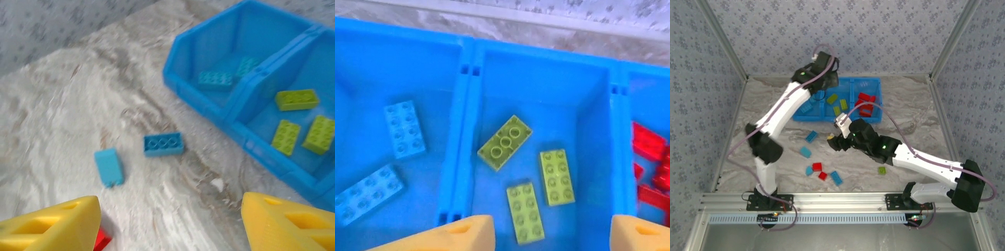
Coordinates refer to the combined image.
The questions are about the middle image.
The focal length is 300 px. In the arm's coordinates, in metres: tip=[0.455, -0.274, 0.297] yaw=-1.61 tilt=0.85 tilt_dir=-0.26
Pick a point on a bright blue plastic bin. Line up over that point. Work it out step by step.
Bright blue plastic bin: at (544, 79)
Where the gripper would land: (495, 234)
Error right in the image ≈ 0.041 m
Error up in the image ≈ 0.168 m
Image right, in the arm's axes = (cos(yaw), sin(yaw)) = (cos(-1.61), sin(-1.61)) = (-0.039, -0.999)
Image up, in the arm's axes = (-sin(yaw), cos(yaw)) = (0.999, -0.039)
Move = error right * image right + error up * image up = 0.041 * (-0.039, -0.999) + 0.168 * (0.999, -0.039) = (0.166, -0.048) m
Goal = tip + move = (0.455, -0.274) + (0.166, -0.048) = (0.621, -0.322) m
Length of the move = sqrt(0.166^2 + (-0.048)^2) = 0.173 m
Lined up to begin with (within 0.02 m)? 0.173 >= 0.02, so no
